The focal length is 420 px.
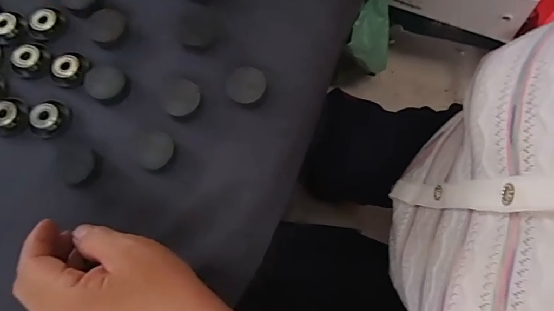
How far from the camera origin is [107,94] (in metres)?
0.361

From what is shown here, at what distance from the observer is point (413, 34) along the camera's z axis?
3.063 ft

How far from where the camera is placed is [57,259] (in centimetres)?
26.7

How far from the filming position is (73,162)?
0.352m

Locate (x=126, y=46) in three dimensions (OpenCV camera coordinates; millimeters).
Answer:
(-130, -95, 383)

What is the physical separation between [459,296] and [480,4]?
667mm

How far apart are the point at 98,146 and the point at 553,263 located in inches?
12.83

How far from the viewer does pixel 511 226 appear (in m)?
0.212

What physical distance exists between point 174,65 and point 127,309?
0.203 m

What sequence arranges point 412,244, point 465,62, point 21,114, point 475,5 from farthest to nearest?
point 465,62 > point 475,5 > point 21,114 > point 412,244

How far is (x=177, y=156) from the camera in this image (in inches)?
13.52

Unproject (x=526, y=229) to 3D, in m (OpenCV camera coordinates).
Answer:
(0.127, 0.038, 0.200)

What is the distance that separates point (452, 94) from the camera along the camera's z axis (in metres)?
0.887

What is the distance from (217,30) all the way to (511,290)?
306 mm

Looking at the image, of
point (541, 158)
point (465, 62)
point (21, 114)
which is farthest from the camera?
point (465, 62)

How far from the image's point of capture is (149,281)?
0.828ft

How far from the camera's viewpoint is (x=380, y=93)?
913mm

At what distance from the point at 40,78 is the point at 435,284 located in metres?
0.362

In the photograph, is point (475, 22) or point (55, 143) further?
point (475, 22)

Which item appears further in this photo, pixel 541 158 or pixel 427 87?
pixel 427 87

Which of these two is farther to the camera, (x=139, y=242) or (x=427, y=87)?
(x=427, y=87)

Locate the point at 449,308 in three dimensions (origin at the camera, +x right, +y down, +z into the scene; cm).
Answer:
(10.0, 8.9, 23.2)
